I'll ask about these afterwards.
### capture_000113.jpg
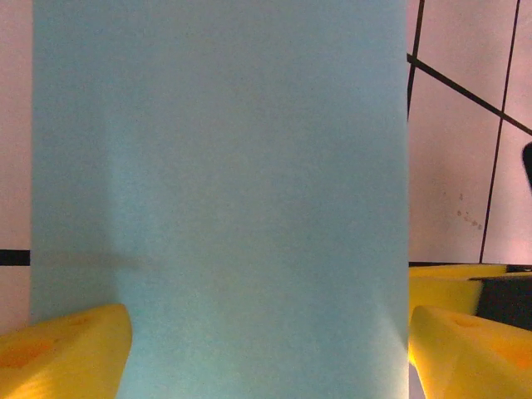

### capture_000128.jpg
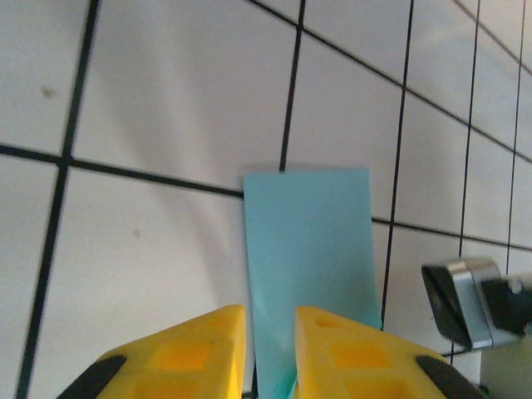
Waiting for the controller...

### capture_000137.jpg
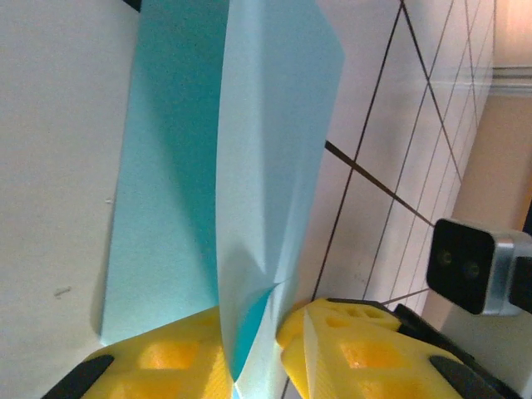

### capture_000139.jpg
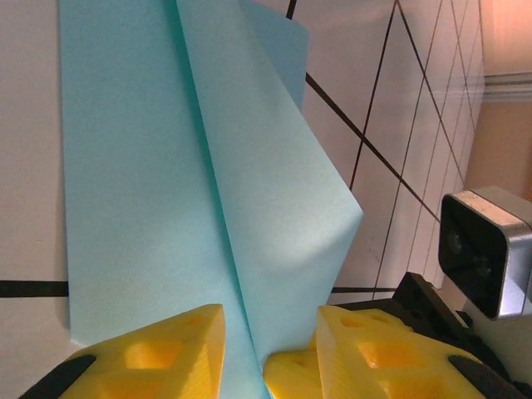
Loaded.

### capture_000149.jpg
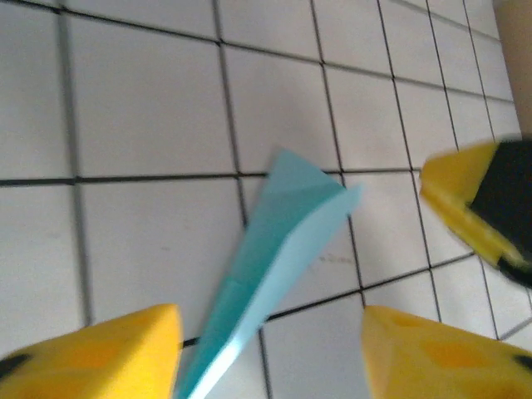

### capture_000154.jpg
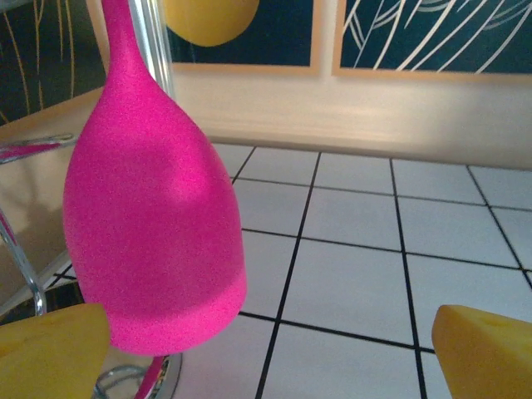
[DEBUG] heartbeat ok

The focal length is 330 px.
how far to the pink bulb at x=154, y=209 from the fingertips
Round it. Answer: 6 centimetres.
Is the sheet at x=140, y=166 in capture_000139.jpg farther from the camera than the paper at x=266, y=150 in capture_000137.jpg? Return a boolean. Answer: False
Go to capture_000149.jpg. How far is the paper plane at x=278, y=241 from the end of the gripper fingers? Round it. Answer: 14 centimetres.
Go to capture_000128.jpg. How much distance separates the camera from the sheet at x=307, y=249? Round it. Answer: 19 centimetres.
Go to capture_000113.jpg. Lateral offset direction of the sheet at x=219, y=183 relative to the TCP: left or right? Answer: Left.
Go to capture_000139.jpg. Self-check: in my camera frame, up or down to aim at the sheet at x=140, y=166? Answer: Up.
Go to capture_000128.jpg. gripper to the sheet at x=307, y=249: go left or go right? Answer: Right.
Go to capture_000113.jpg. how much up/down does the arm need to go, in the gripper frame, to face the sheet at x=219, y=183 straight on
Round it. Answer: Up: 3 centimetres.
